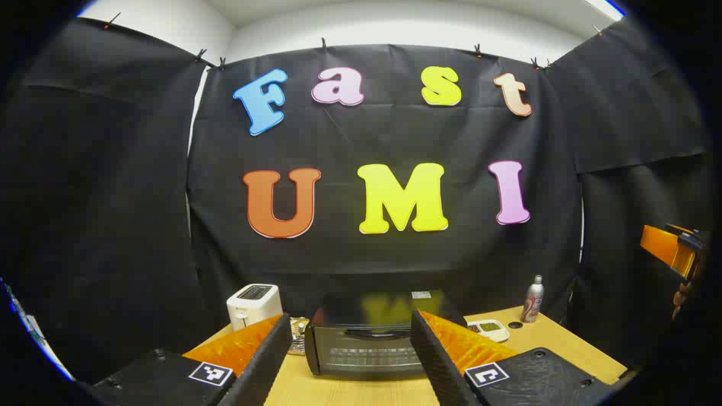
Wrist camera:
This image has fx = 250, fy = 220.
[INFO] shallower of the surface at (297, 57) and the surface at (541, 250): The surface at (541, 250).
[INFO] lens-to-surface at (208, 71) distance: 92.9 centimetres.
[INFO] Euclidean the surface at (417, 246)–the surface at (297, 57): 114.9 centimetres.
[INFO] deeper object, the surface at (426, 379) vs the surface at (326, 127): The surface at (326, 127).
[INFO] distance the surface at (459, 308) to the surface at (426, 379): 48.1 centimetres.
